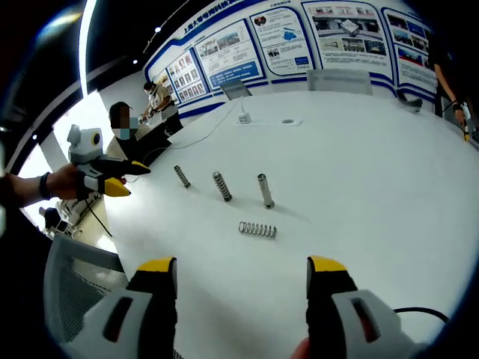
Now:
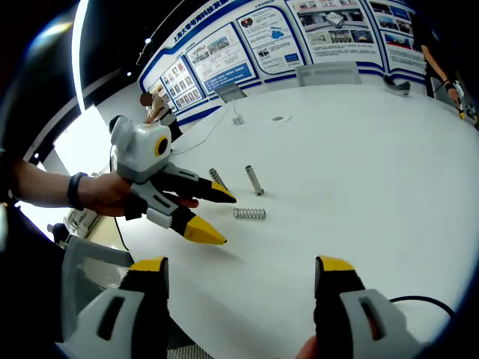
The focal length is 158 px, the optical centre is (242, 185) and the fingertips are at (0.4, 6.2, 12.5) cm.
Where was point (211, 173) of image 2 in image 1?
[215, 177]
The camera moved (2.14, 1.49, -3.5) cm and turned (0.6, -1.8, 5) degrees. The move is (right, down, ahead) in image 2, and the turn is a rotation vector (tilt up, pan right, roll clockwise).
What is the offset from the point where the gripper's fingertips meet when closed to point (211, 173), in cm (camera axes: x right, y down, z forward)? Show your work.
Same point in image 1: (215, 177)
Lens distortion: small
With the camera's turn undone = (215, 177) rotated by (-0.6, 1.8, -5) degrees = (220, 181)
Shift in x = 220 - 211 = 9 px, too small to triangulate
Depth ≈ 28.5 cm
Right of the camera ≈ -5.7 cm
Down from the camera ≈ -2.3 cm
Offset = (right, down, depth) - fingertips = (-5.7, -2.3, 28.5) - (0.4, 6.2, 12.5) = (-6.1, -8.5, 16.0) cm
Between the fingers? no
